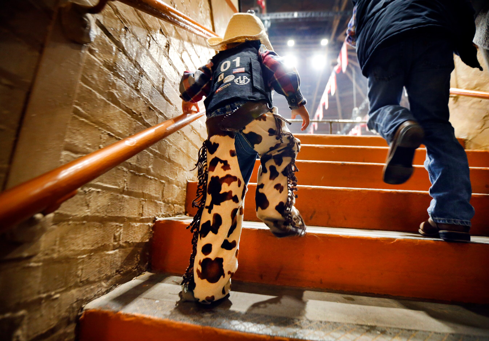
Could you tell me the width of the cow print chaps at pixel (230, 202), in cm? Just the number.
42
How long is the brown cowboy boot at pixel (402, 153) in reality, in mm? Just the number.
262
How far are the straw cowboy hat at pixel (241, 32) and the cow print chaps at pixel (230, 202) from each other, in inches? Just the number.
27
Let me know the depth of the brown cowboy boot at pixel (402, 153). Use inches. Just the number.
37
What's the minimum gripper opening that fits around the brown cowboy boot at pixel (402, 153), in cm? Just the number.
10
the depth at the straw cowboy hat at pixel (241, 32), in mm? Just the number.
963
